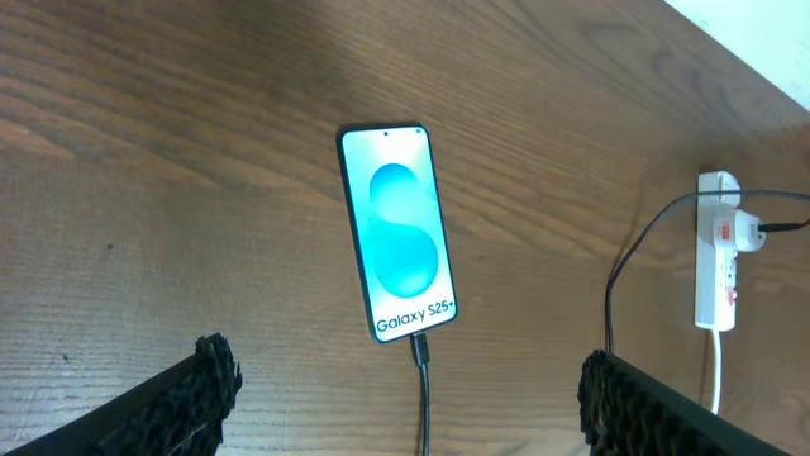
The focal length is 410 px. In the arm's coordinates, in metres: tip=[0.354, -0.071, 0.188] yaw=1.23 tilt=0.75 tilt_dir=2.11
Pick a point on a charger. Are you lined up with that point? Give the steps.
Charger: at (420, 351)
Going straight down, the gripper lands at: (249, 303)
Gap right in the picture ~ 0.127 m
Gap up in the picture ~ -0.040 m
Picture right, in the arm's axes = (cos(yaw), sin(yaw)) = (cos(1.23), sin(1.23)) = (0.334, 0.942)
Picture up, in the arm's axes = (-sin(yaw), cos(yaw)) = (-0.942, 0.334)
Move = gap right * picture right + gap up * picture up = 0.127 * (0.334, 0.942) + (-0.040) * (-0.942, 0.334) = (0.080, 0.106) m
Goal = tip + move = (0.354, -0.071) + (0.080, 0.106) = (0.434, 0.035) m
Distance to move = sqrt(0.080**2 + 0.106**2) = 0.133 m
Lined up (within 0.02 m)? 0.133 >= 0.02, so no
